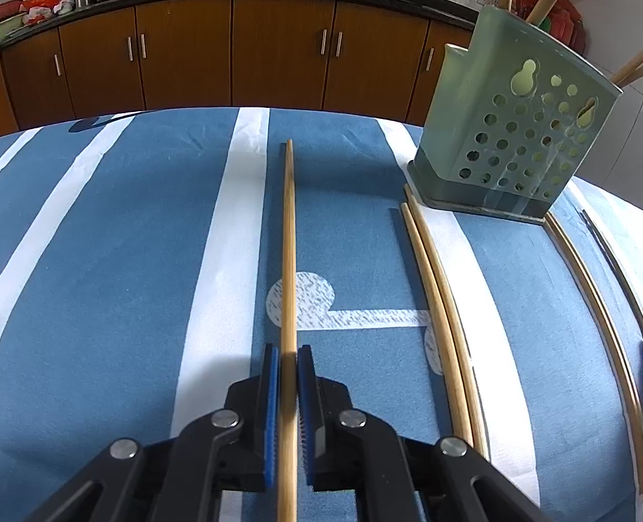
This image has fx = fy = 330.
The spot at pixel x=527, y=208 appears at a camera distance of 22.8 centimetres.
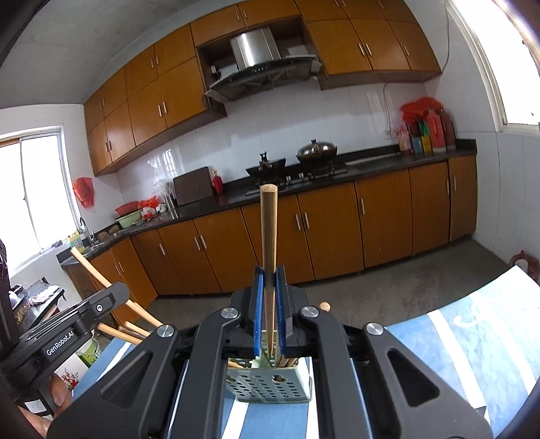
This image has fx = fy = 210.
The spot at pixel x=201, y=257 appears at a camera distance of 156.4 centimetres.
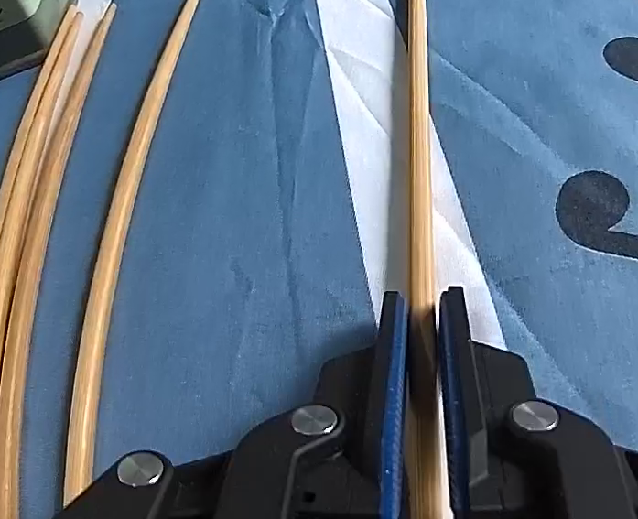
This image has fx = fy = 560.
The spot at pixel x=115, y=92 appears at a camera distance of 20.8 centimetres.
